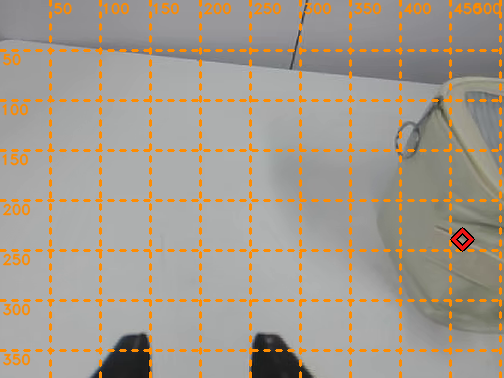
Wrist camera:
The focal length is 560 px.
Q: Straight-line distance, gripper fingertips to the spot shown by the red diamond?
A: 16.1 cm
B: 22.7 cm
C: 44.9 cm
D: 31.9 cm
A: D: 31.9 cm
